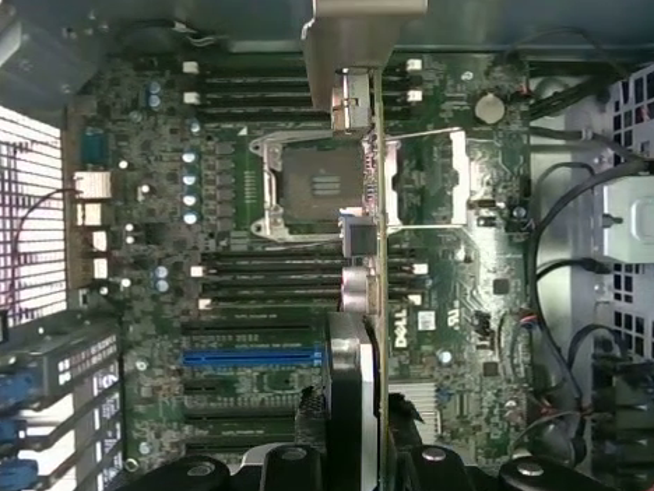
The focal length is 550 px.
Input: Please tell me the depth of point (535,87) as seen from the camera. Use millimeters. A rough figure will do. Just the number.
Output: 395
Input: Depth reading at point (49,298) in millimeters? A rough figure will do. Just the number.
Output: 319
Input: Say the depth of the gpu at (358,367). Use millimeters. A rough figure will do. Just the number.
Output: 135
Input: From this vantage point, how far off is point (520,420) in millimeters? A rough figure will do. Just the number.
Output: 379
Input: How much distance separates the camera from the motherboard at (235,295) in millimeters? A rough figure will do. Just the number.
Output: 377
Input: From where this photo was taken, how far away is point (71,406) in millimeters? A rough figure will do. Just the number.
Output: 303
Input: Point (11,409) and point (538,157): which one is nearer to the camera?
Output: point (11,409)
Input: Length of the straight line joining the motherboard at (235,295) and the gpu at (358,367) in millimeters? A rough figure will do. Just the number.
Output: 253
